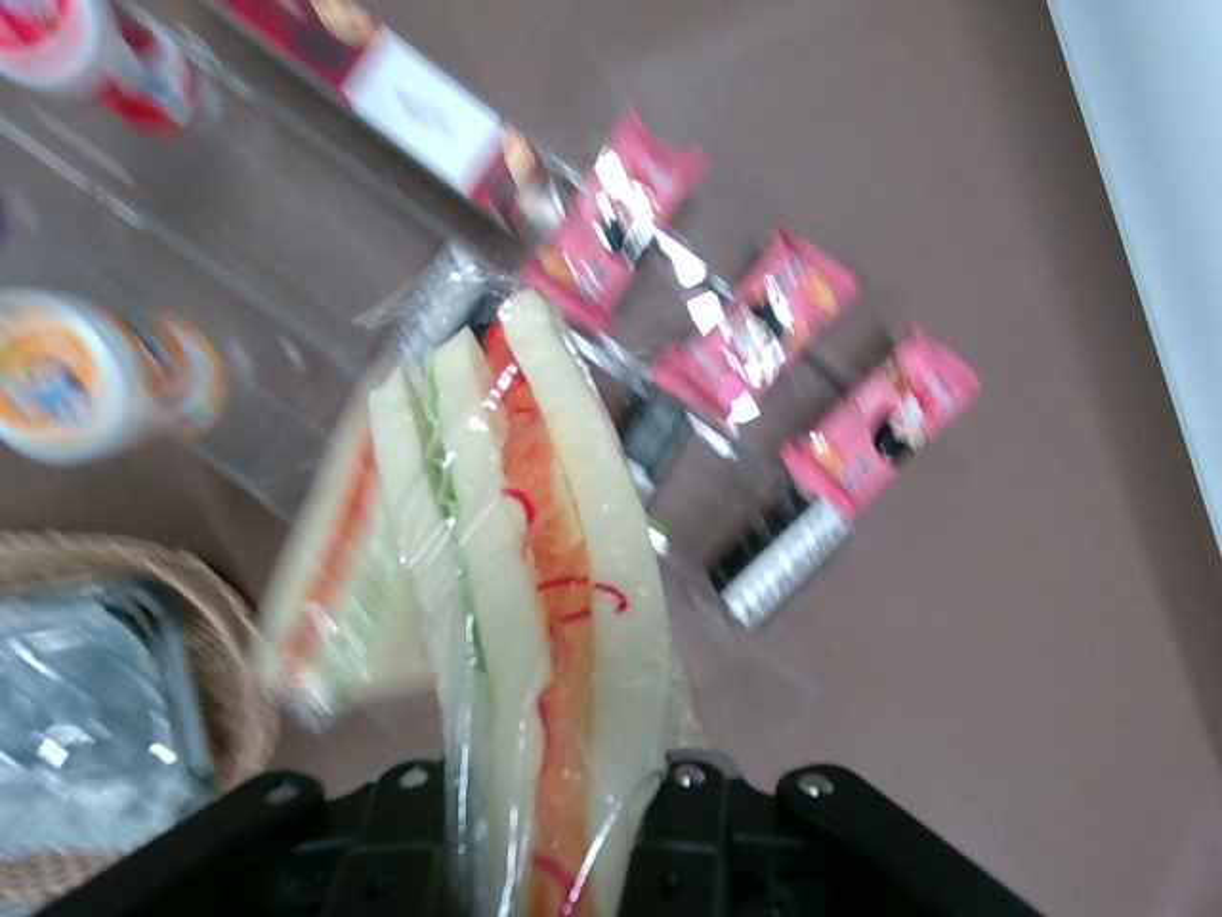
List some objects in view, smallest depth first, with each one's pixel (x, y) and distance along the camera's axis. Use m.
1. white bottle: [81, 383], 0.265 m
2. white bottle: [128, 63], 0.339 m
3. pink candy wrapper: [638, 180], 0.421 m
4. pink candy wrapper: [739, 348], 0.434 m
5. pink candy wrapper: [923, 386], 0.439 m
6. clear plastic package: [104, 747], 0.460 m
7. clear plastic tray: [249, 224], 0.478 m
8. wicker basket: [241, 719], 0.482 m

